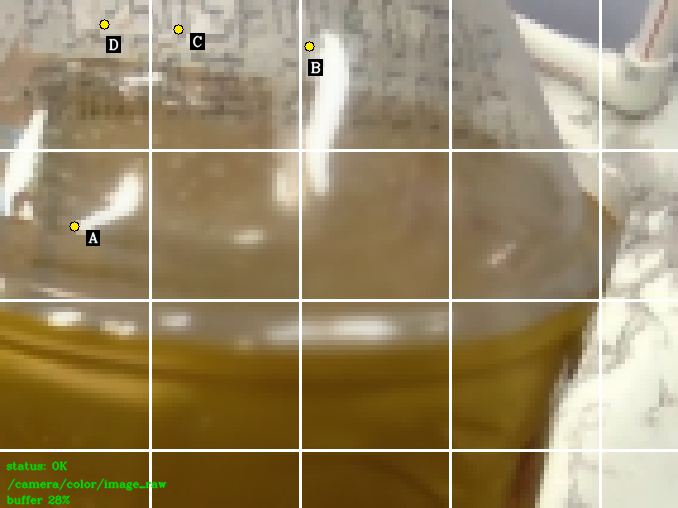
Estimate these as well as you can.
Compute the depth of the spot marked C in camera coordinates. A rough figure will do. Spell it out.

seven centimetres

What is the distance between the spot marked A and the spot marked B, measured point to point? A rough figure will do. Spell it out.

two centimetres

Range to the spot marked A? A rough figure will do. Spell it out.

six centimetres

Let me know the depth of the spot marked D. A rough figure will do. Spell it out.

seven centimetres

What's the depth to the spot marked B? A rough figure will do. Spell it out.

seven centimetres

